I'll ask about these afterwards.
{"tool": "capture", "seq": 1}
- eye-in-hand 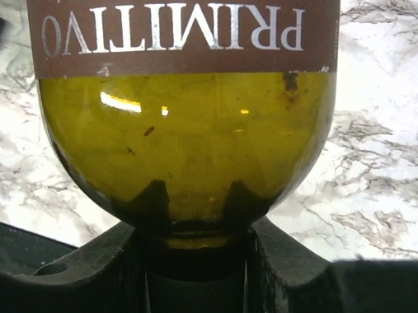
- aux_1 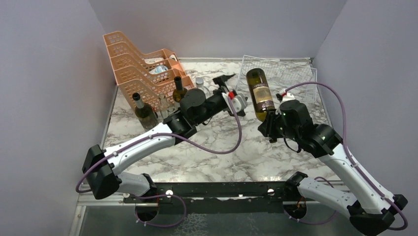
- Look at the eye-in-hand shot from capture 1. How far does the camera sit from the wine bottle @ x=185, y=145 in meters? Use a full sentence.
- The camera is separated from the wine bottle @ x=185, y=145 by 0.077 m.
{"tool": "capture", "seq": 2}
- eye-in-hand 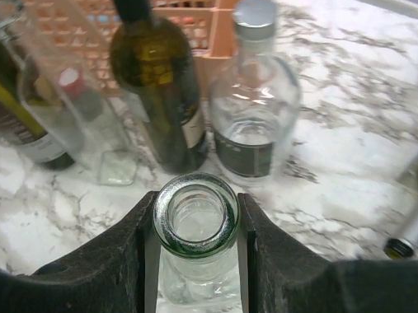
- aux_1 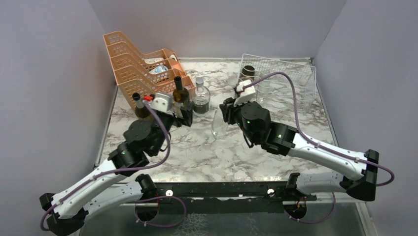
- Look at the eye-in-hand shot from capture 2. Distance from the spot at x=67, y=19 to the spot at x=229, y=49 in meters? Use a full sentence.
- The distance from the spot at x=229, y=49 to the spot at x=67, y=19 is 0.221 m.
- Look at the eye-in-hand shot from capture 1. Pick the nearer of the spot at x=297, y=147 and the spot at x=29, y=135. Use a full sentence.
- In the depth comparison of the spot at x=297, y=147 and the spot at x=29, y=135, the closer one is the spot at x=297, y=147.
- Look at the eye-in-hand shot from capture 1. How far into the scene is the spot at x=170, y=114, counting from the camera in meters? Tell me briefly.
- The spot at x=170, y=114 is at a depth of 0.075 m.
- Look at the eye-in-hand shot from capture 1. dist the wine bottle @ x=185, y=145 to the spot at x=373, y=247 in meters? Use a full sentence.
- The segment joining the wine bottle @ x=185, y=145 and the spot at x=373, y=247 has a length of 0.332 m.
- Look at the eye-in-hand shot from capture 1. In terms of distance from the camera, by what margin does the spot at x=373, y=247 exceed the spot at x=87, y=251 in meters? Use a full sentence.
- The distance from the camera to the spot at x=373, y=247 exceeds that to the spot at x=87, y=251 by 0.261 m.
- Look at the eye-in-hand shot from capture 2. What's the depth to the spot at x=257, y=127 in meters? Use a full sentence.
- The range from the camera to the spot at x=257, y=127 is 0.333 m.
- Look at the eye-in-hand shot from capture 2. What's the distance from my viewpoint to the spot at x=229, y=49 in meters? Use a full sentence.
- The picture puts the spot at x=229, y=49 at a depth of 0.517 m.
